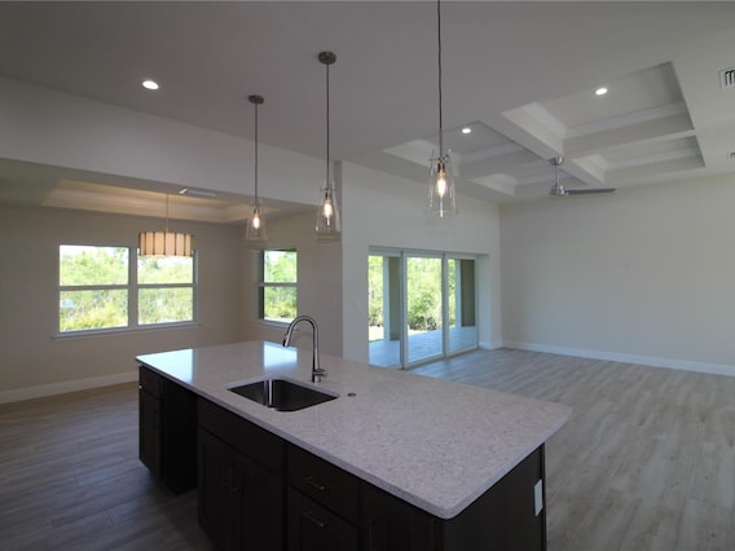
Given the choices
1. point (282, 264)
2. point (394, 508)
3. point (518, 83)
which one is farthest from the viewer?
point (282, 264)

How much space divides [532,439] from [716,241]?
613 cm

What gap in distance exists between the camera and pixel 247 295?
6.76 metres

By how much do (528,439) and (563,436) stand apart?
99.1 inches

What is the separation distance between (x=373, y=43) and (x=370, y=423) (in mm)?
2276

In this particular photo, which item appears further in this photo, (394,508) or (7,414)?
(7,414)

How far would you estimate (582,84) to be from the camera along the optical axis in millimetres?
2861

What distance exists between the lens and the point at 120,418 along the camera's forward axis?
13.8 feet

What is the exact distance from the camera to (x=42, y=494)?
2781 mm

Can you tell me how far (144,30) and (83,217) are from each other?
4.11m

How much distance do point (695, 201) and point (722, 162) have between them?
0.98 m

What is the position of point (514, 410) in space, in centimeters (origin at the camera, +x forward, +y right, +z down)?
(173, 69, 64)

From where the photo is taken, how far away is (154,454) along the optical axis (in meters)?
2.79

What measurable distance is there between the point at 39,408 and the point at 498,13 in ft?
20.0

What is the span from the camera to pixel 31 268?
16.6 feet

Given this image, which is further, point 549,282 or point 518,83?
point 549,282

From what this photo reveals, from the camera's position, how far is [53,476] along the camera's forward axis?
3031 millimetres

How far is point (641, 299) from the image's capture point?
600cm

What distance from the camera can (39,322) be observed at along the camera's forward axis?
5.09 meters

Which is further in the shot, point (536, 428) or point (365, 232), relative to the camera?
point (365, 232)

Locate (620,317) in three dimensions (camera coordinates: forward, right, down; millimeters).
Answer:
(6202, 4337, 721)

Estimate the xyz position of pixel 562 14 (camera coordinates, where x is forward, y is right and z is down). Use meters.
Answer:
(2.11, 1.13, -1.50)

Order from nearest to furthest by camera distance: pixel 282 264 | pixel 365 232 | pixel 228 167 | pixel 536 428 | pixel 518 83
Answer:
pixel 536 428 → pixel 518 83 → pixel 228 167 → pixel 365 232 → pixel 282 264
